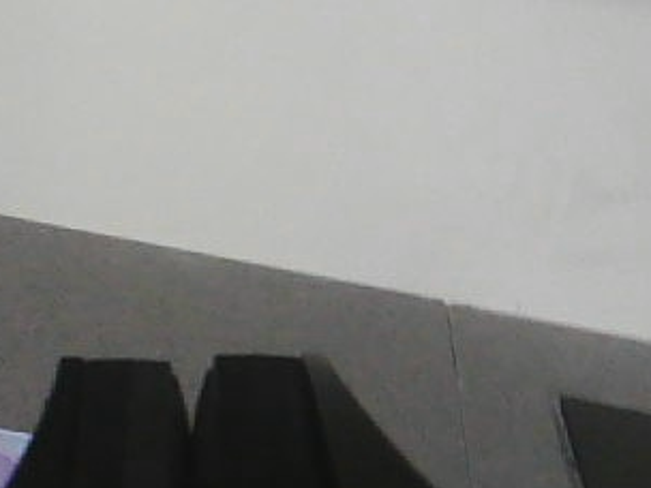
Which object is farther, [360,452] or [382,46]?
[382,46]

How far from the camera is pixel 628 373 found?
2.367 feet

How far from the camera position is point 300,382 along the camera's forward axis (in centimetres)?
11.1

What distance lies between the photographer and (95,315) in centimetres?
65.8

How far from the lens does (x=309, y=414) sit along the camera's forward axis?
0.104 m

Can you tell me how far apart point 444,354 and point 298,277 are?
0.118 m

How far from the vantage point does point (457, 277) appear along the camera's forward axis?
0.758 m

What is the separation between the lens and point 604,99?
2.295 ft

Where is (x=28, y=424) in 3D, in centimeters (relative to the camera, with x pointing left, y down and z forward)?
(15.4, 9.5, 55.4)

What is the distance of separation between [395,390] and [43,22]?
1.088 ft

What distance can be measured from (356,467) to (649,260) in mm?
683

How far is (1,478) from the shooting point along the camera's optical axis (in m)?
0.436

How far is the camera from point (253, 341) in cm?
66.9

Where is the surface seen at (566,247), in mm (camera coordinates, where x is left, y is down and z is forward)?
(-159, 1, 744)

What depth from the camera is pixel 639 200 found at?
0.726 metres

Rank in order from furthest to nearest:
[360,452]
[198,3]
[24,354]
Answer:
[198,3] > [24,354] > [360,452]

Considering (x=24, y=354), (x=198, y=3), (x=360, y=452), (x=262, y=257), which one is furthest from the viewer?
(x=262, y=257)

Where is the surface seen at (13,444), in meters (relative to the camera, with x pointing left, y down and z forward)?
(0.144, 0.094, 0.493)

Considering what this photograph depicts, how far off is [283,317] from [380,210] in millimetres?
104

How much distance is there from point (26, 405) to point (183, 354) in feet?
0.345

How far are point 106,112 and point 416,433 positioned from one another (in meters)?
0.298

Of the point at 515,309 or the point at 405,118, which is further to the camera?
the point at 515,309

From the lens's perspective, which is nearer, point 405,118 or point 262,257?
point 405,118
